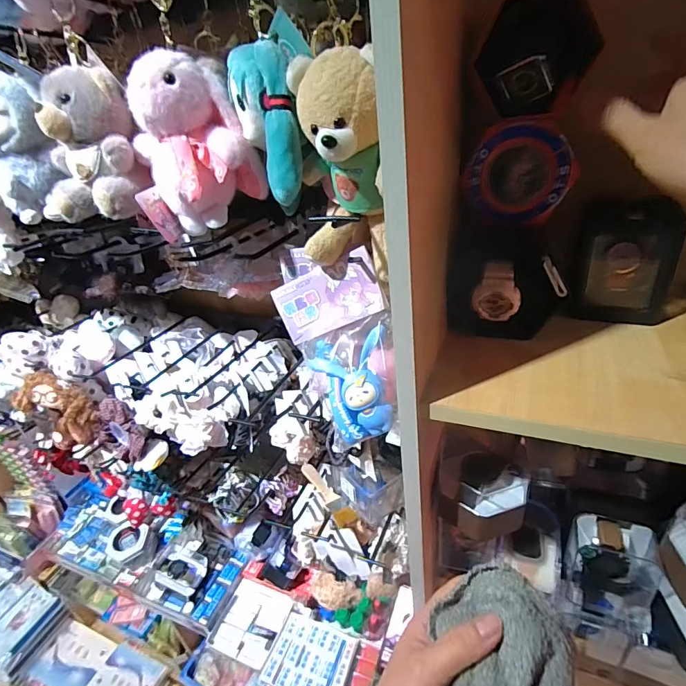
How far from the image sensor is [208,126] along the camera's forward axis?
0.359 metres

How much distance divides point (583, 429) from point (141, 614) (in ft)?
4.136

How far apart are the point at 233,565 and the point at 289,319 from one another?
31.13 inches

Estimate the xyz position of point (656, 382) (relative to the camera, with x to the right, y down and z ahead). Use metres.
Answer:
(0.244, 0.031, 0.314)

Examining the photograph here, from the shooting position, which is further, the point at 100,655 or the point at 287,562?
the point at 100,655

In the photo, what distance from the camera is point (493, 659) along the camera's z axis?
0.801ft

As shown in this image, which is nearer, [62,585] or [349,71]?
[349,71]

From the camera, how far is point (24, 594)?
144.5cm

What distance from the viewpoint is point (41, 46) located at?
1.570 ft

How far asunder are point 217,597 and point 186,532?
0.607ft

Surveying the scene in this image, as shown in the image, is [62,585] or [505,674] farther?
[62,585]

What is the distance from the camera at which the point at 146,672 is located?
1251 mm

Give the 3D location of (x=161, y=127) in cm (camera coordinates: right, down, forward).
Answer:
(-15.3, -18.2, 34.6)

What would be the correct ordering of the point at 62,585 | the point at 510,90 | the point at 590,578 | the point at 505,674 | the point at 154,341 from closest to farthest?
the point at 505,674, the point at 510,90, the point at 590,578, the point at 154,341, the point at 62,585

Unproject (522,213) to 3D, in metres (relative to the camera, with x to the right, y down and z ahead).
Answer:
(0.171, -0.124, 0.387)

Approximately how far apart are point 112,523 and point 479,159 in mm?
1158

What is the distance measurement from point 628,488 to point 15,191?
73.9cm

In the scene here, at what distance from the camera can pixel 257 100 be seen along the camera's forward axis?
1.070ft

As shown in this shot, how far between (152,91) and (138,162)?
93mm

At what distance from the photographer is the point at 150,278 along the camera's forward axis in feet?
2.123

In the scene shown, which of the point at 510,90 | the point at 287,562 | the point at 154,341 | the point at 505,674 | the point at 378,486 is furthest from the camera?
the point at 287,562

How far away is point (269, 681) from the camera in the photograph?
0.773 m

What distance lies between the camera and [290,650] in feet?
2.661
